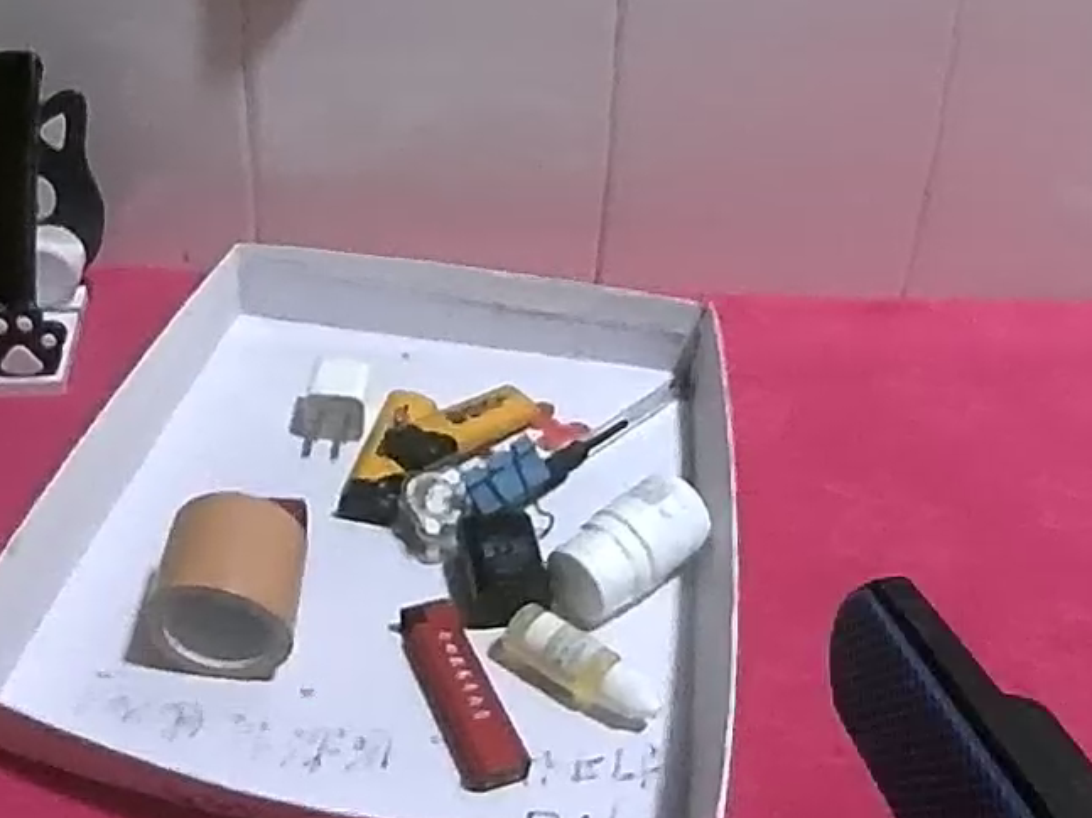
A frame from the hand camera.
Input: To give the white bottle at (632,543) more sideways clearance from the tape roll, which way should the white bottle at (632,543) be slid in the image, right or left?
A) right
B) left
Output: A
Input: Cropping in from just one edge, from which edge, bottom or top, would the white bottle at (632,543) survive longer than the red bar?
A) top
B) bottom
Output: B
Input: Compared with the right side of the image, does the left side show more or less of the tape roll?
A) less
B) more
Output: B
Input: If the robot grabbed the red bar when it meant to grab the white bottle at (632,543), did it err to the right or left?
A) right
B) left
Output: B
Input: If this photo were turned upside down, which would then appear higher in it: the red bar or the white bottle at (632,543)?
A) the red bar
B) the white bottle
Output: A
